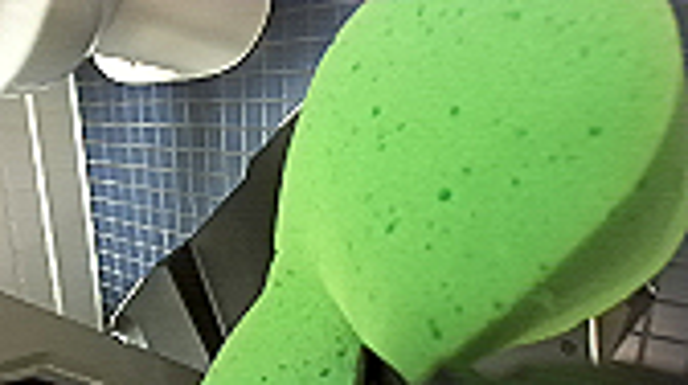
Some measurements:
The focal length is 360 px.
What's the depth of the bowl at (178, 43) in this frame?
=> 22.8 inches.
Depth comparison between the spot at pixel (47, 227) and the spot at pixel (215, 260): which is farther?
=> The spot at pixel (47, 227).
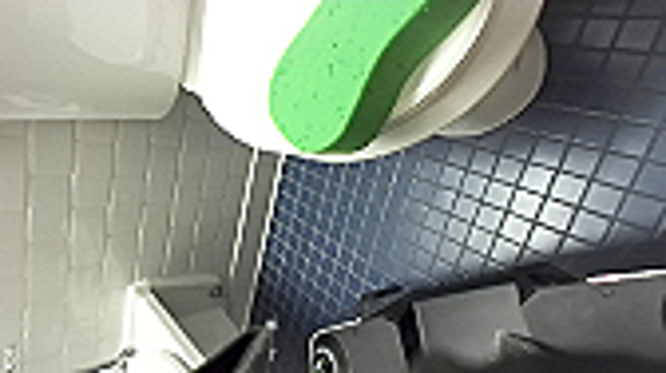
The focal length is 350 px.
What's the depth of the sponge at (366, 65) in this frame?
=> 10.8 inches.
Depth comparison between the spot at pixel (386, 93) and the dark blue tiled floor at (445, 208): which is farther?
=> The dark blue tiled floor at (445, 208).
